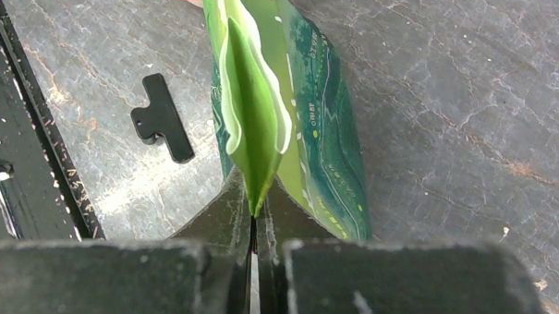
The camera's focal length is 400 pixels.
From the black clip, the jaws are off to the right as seen in the photo.
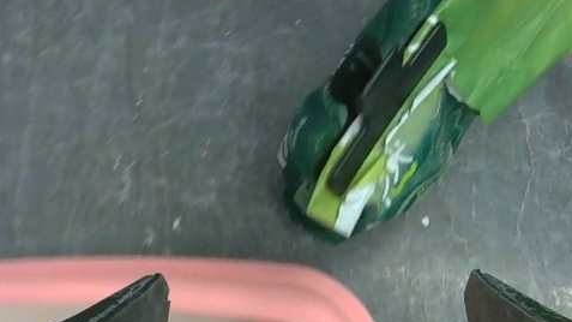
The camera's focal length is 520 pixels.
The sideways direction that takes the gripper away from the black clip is left.
